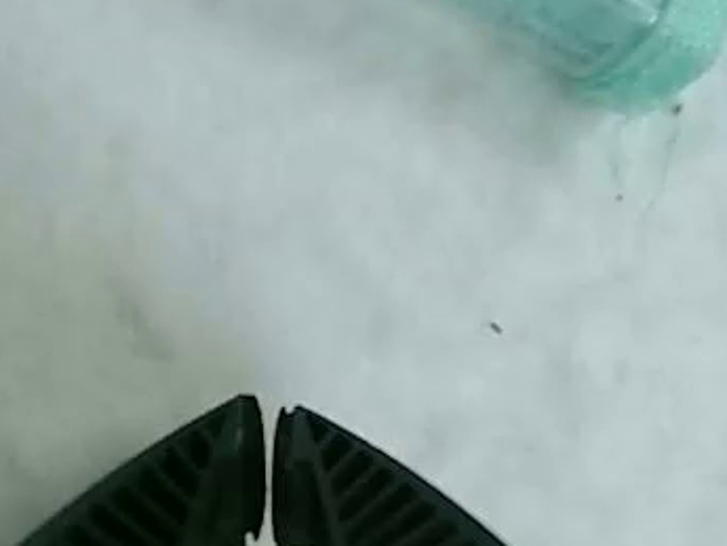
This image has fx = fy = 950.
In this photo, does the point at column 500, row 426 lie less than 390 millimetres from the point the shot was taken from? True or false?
True
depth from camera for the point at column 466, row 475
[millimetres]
Around 174 millimetres.
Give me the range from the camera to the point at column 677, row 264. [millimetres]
That's 190 millimetres.
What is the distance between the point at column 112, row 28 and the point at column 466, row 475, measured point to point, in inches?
My estimate is 4.1 inches.
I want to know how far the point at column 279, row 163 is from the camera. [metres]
Estimated at 0.174 metres.
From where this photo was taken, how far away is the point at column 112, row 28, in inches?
6.7 inches.
